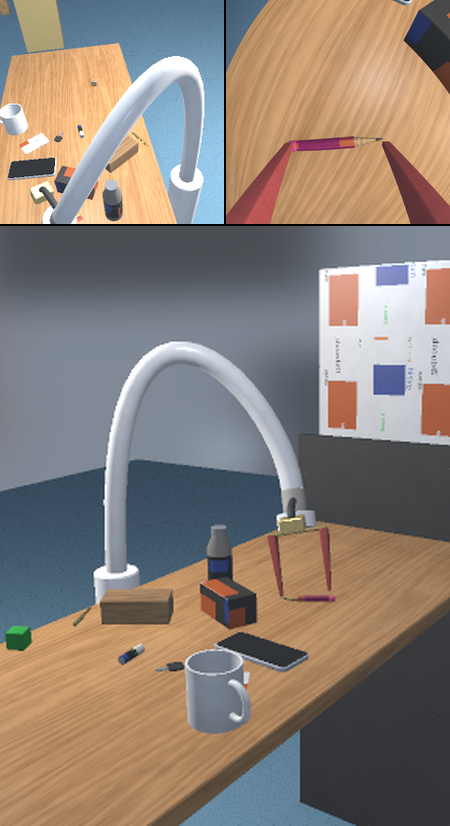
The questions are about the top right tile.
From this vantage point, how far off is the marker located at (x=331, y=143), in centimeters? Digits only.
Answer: 12.8
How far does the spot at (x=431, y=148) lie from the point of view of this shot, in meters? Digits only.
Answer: 0.123
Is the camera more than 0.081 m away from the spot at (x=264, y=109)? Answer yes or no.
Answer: yes
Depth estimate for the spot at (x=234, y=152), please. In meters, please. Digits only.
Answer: 0.158
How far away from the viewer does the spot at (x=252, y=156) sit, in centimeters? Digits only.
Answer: 15.3
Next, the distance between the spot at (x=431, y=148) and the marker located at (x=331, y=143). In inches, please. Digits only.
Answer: 4.1
